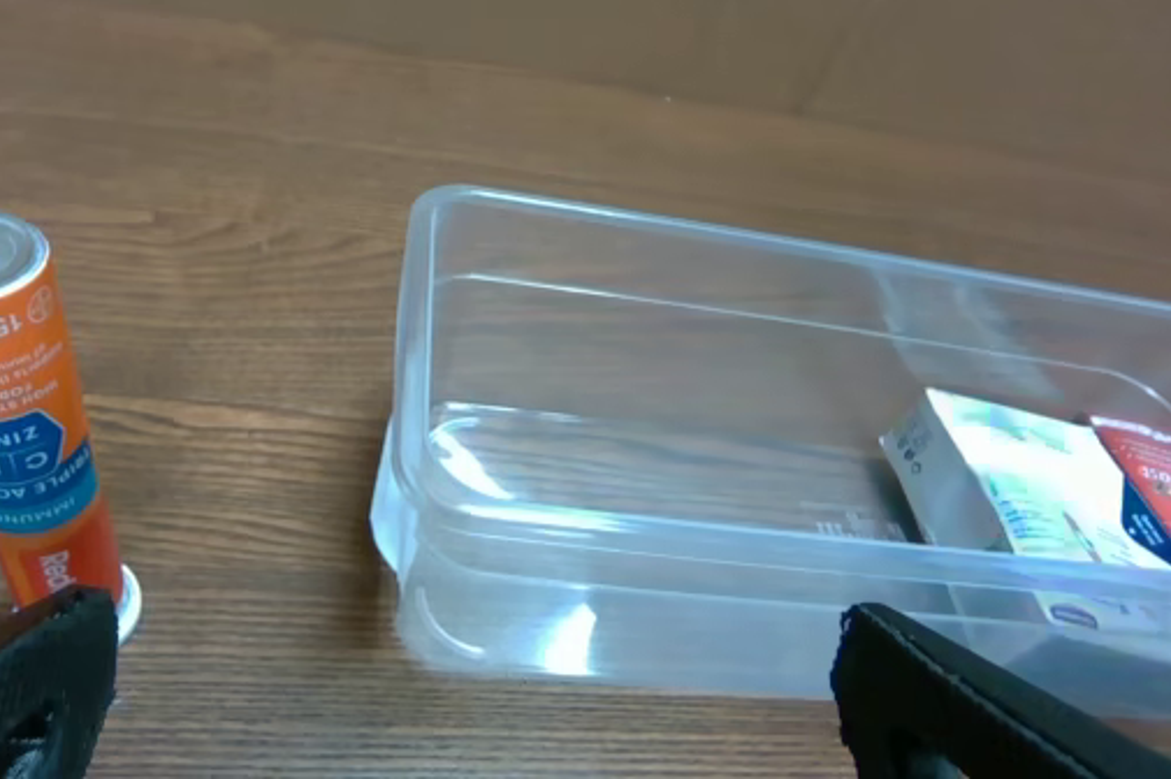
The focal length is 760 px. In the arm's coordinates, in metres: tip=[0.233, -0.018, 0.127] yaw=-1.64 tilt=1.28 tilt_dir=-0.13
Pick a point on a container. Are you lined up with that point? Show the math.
Container: pixel (643, 520)
Where the gripper would land, going straight down: below the picture
Offset right in the picture ≈ 0.050 m
Offset up in the picture ≈ 0.056 m
Picture right, in the arm's axes = (cos(yaw), sin(yaw)) = (cos(-1.64), sin(-1.64)) = (-0.069, -0.998)
Picture up, in the arm's axes = (-sin(yaw), cos(yaw)) = (0.998, -0.069)
Move = offset right · picture right + offset up · picture up = 0.050 · (-0.069, -0.998) + 0.056 · (0.998, -0.069) = (0.052, -0.054) m
New position = tip + move = (0.233, -0.018) + (0.052, -0.054) = (0.285, -0.072) m
Length of the move = √(0.052² + (-0.054)²) = 0.075 m
Lined up (within 0.02 m)? 0.075 ≥ 0.02, so no
